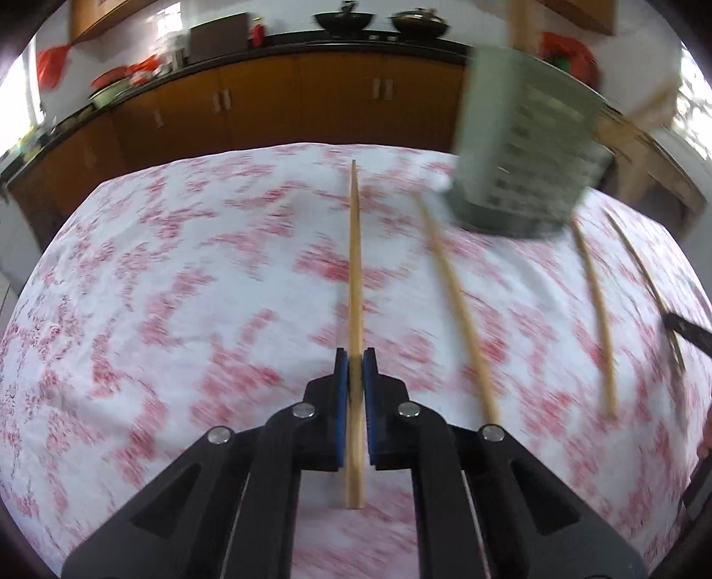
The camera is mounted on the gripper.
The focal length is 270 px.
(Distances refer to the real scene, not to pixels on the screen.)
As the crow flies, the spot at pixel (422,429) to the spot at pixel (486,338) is 9.2 centimetres.
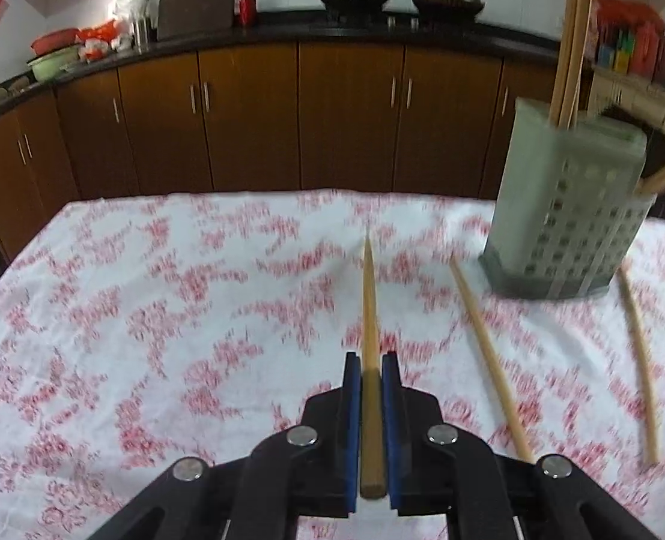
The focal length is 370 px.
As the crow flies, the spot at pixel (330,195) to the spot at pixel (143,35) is 183.8 centimetres.
